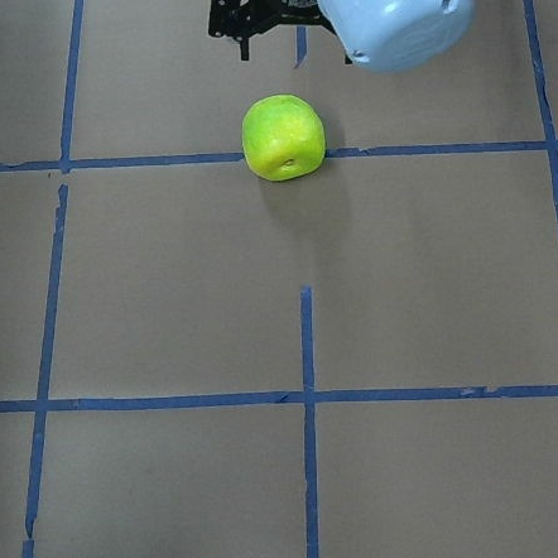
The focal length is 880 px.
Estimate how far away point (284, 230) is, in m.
0.851
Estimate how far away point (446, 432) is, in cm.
76.8
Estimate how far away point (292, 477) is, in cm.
76.0
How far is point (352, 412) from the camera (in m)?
0.778
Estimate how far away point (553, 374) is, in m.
0.779
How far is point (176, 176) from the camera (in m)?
0.880
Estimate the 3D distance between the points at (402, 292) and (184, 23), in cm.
37.2
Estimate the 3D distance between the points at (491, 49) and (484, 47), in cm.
0.8
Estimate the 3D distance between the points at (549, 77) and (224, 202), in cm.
35.8
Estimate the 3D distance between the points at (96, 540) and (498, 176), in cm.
49.3
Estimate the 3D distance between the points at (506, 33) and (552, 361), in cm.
34.6
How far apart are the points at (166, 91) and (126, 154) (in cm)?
7.9
